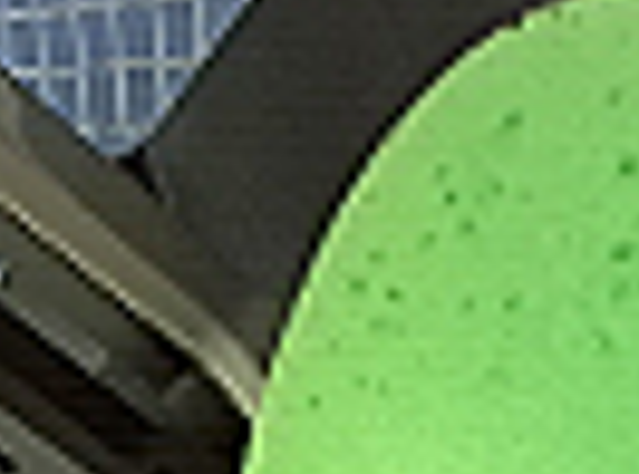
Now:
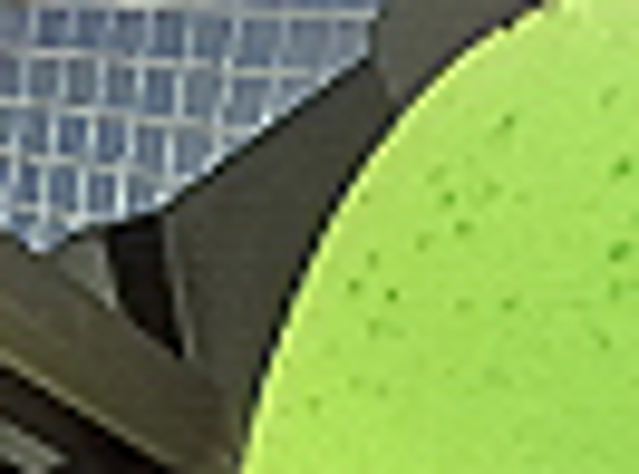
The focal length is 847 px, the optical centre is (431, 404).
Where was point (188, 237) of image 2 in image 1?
[179, 164]
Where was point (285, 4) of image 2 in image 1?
out of view
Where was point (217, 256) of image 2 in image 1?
[212, 182]
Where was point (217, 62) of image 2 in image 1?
out of view
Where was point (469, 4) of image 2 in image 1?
out of view
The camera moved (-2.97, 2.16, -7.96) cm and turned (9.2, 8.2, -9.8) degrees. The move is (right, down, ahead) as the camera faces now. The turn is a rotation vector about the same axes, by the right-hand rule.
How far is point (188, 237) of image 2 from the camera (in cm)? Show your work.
Match in image 1: (179, 164)
Lens distortion: small
Corrected for the turn = (179, 164) rotated by (-9.2, -8.2, 9.8) degrees = (87, 247)
Shift in x = 87 - 188 = -101 px
Pixels from centre = 87 - 431 = -344 px
Depth = (focal length * move right - pixels from centre * move ahead) / shift = (847 * (-2.97) - (-344) * (-7.96)) / (-101) = (-2515.59 - 2738.24) / (-101) = -5253.83 / (-101) = 52.0 cm
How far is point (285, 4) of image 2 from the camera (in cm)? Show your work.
Match in image 1: out of view, so can't triangulate
Depth by eye: about 75.8 cm
